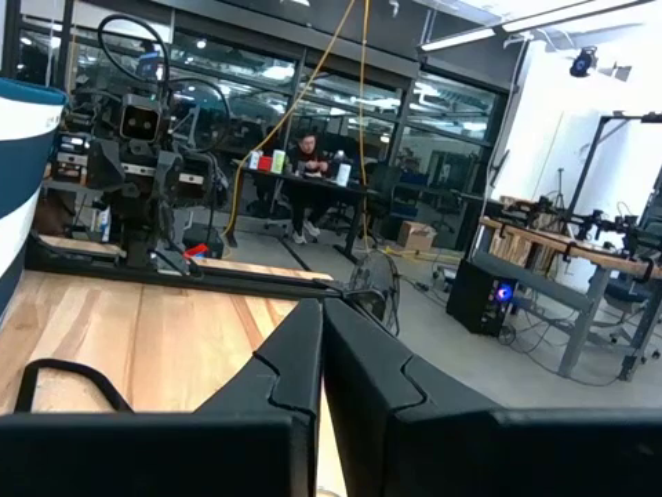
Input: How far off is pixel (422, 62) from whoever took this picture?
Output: about 495.9 centimetres
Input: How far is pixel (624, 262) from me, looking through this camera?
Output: about 297.2 centimetres
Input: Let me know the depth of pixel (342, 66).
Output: about 478.2 centimetres
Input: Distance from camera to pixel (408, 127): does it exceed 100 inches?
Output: yes
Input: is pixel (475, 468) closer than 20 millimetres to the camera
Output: no
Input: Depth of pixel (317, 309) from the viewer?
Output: about 9.8 centimetres
